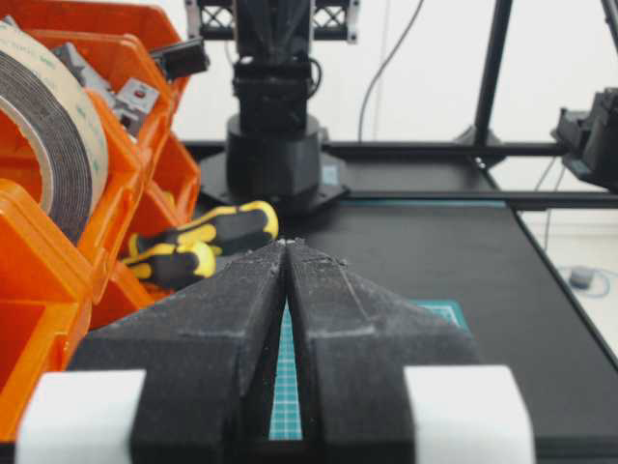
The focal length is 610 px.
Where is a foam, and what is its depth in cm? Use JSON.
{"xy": [58, 134], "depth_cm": 23.9}
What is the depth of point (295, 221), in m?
0.768
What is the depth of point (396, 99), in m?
1.847
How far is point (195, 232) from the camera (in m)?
0.397
